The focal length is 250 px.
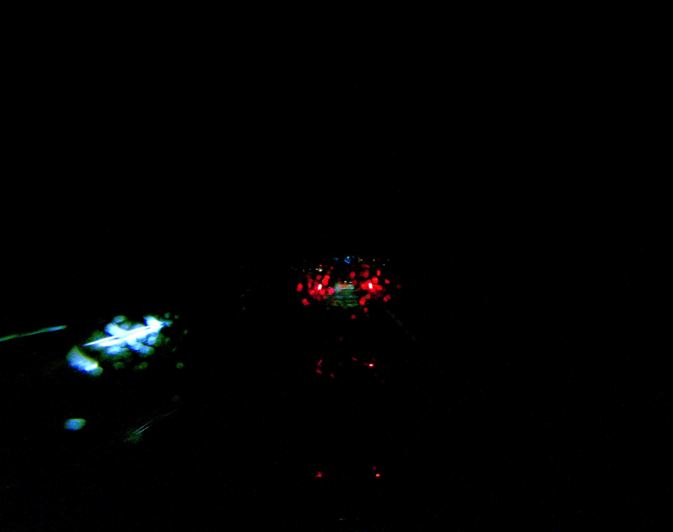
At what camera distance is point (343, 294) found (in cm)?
737

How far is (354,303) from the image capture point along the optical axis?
7337 mm

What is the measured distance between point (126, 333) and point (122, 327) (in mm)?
98

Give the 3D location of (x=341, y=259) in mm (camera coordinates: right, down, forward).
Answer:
(14, -139, 7604)

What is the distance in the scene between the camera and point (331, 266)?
24.2 feet

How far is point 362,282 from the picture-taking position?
7394 millimetres

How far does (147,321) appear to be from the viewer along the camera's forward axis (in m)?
4.15

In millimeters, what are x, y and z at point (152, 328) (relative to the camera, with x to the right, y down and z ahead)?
(-3104, 1035, 4146)

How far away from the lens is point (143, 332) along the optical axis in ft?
13.1

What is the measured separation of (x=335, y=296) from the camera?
736cm

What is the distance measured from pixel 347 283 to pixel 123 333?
501 cm

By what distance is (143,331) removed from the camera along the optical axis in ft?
13.3

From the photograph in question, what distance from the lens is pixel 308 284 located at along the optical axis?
24.4 feet

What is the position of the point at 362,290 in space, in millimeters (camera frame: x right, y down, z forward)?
(608, 755, 7366)
